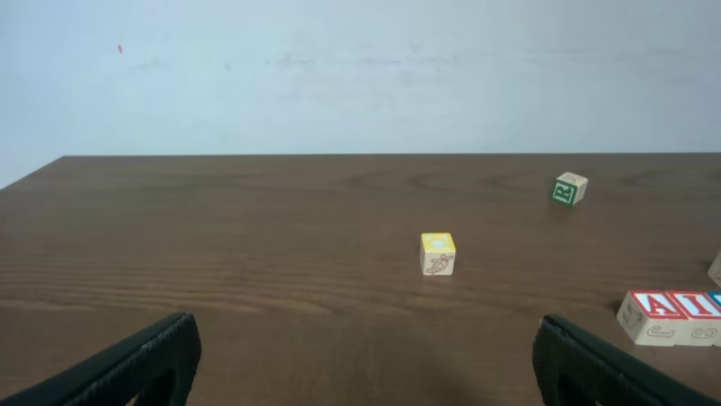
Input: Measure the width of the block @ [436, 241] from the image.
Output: My estimate is 1.3 inches.
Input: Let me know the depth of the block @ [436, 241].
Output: It's 14.0 inches away.
